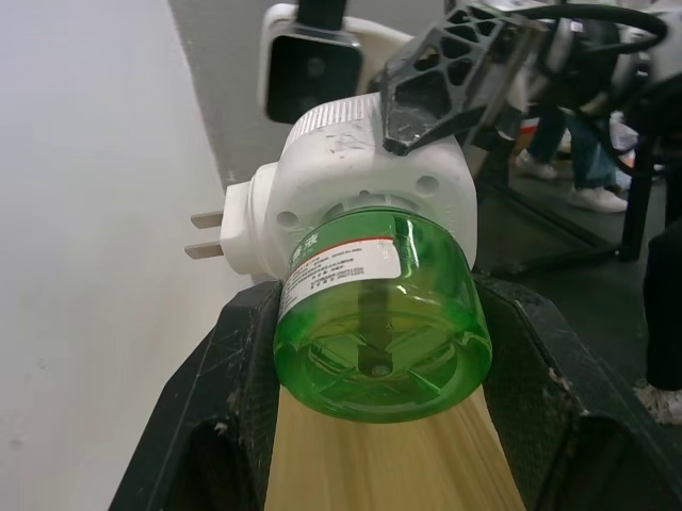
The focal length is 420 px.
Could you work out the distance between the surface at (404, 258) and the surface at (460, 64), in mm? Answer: 60 mm.
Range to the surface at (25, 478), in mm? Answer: 177 mm.
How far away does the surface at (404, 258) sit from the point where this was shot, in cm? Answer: 7 cm.
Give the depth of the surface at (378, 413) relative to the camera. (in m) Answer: 0.08 m.
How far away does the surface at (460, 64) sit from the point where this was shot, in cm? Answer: 10 cm.
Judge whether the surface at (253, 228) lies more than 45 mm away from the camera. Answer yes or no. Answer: Yes.
